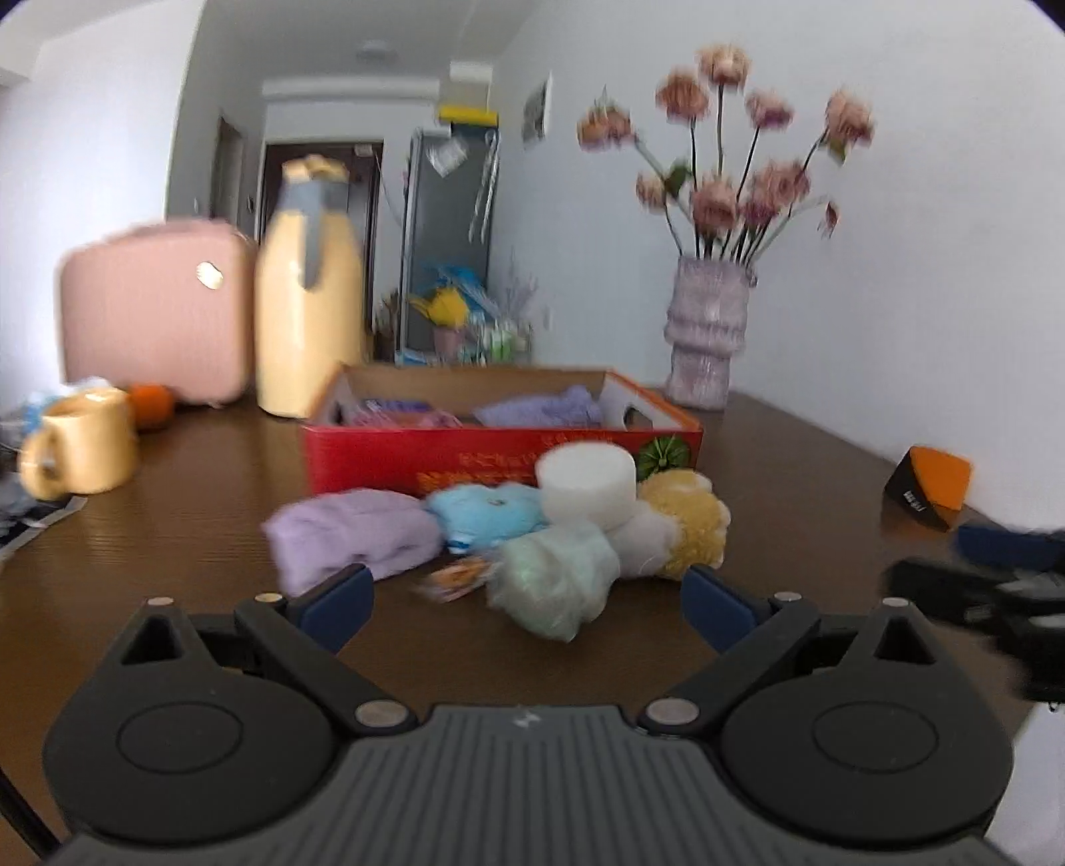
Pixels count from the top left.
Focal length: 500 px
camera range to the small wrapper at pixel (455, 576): 28.8cm.
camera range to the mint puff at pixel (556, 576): 23.5cm.
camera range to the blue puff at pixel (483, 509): 31.9cm.
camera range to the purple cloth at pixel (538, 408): 54.5cm.
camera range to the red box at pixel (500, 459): 37.8cm.
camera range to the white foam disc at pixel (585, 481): 28.8cm.
